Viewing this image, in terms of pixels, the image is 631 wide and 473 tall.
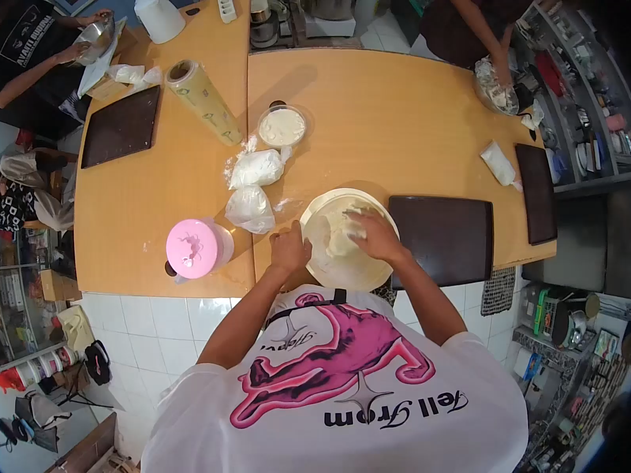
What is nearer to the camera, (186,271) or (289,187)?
(186,271)

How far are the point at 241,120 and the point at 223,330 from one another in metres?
0.526

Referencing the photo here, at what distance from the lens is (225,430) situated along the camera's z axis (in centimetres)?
16.1

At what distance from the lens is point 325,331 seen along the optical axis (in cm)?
33.7

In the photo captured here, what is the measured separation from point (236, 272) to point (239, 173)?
0.245 metres

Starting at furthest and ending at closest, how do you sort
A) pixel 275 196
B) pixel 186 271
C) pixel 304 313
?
pixel 275 196
pixel 186 271
pixel 304 313

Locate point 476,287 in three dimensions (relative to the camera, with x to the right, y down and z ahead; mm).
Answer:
(1097, 334, 1350)

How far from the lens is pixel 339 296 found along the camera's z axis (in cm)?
47.5

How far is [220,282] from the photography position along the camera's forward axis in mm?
582

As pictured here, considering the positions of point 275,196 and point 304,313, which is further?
point 275,196

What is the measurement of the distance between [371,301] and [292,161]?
384 millimetres

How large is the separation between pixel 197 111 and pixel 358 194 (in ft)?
1.254

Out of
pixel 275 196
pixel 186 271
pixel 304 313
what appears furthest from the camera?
pixel 275 196

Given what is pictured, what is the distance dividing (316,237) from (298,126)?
28.2 centimetres

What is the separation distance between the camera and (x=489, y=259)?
23.96 inches

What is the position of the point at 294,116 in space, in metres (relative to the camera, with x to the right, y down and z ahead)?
(-0.049, -0.309, 0.568)

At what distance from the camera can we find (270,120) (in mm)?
568

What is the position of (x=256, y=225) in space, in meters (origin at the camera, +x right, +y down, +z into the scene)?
(-0.126, -0.025, 0.509)

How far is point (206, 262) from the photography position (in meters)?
0.439

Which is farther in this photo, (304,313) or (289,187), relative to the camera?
(289,187)

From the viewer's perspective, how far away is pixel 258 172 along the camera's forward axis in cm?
53.7

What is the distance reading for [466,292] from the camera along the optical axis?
135.7 centimetres

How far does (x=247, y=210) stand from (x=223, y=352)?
305 mm
